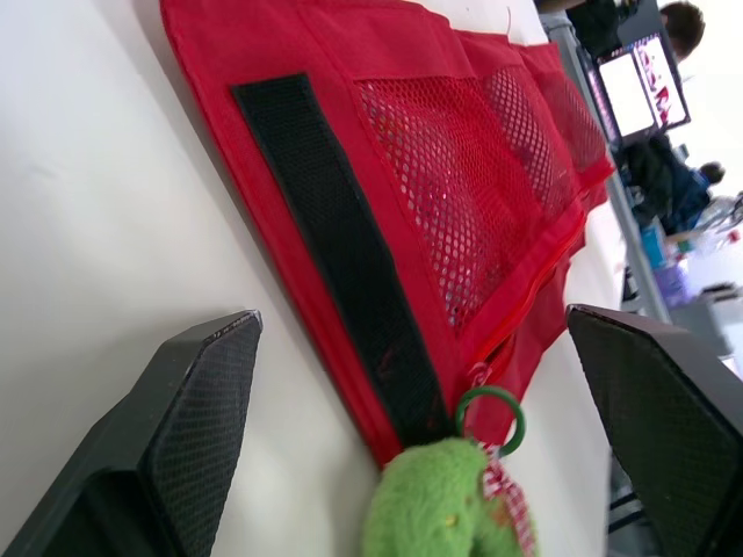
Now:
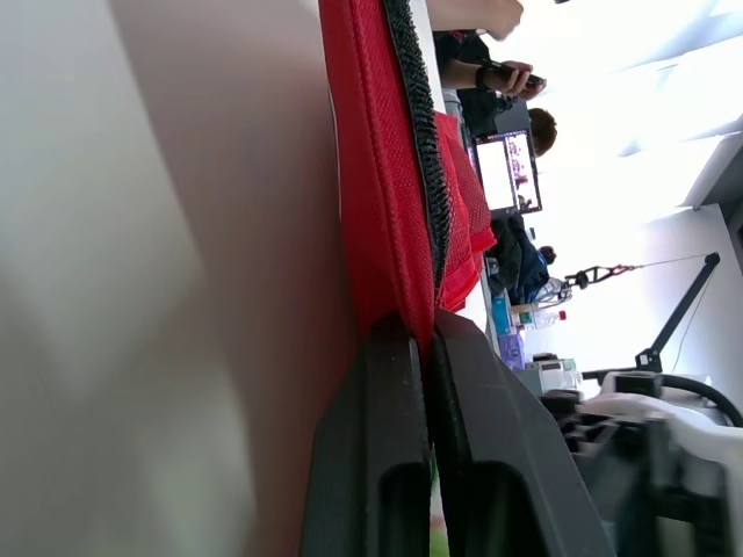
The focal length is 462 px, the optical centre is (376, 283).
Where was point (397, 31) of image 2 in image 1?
moved
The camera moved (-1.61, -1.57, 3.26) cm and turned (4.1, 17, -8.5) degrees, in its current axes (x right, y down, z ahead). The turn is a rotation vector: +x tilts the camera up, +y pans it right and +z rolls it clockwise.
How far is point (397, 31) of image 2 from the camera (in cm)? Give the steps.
Same point in image 1: it moved, so can't triangulate
Estimated depth: about 8.2 cm
